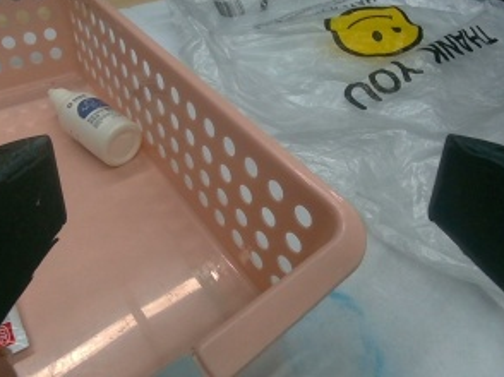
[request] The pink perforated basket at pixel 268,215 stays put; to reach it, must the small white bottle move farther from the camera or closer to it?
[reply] closer
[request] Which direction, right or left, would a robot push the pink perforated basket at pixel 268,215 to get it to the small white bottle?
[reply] left
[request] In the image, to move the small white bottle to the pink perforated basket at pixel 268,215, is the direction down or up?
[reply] down
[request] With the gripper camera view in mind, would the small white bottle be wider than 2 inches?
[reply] no
